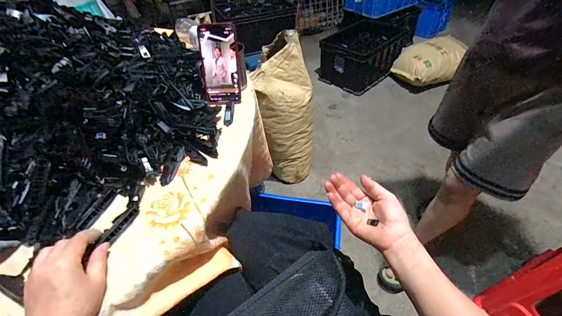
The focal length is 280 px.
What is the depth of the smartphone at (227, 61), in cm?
59.0
